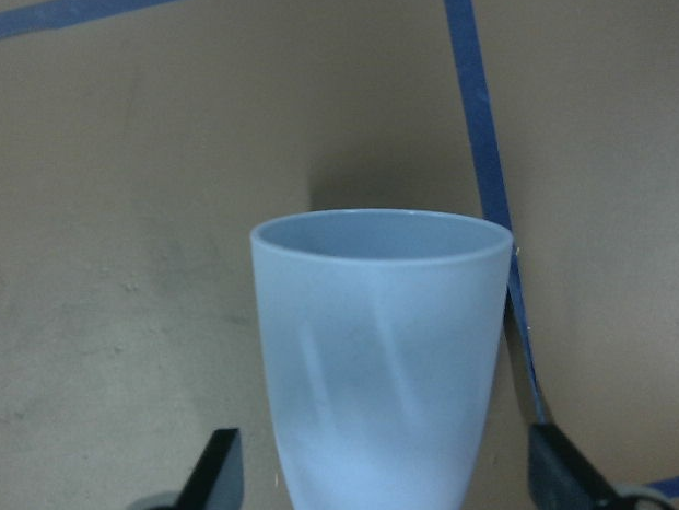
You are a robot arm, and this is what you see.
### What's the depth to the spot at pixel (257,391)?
207 mm

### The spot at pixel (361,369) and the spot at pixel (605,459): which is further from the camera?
the spot at pixel (605,459)

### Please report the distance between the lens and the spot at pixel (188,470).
212 mm

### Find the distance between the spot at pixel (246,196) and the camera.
197 mm

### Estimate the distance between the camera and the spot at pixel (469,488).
215 mm

